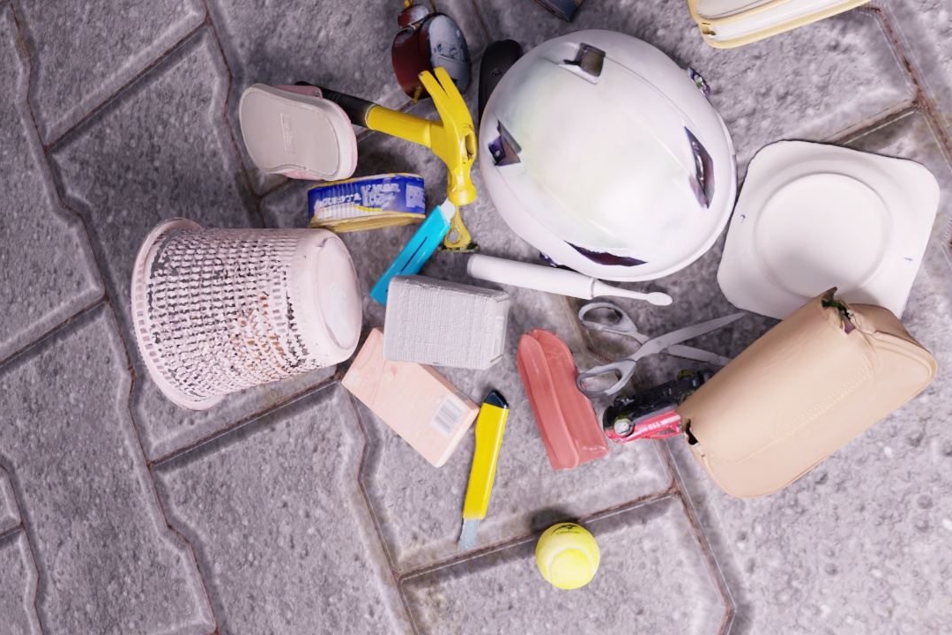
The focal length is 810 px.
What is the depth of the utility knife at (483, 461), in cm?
90.1
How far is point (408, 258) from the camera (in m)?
0.899
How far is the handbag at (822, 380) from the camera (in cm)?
69.5
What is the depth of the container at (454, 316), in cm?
86.4
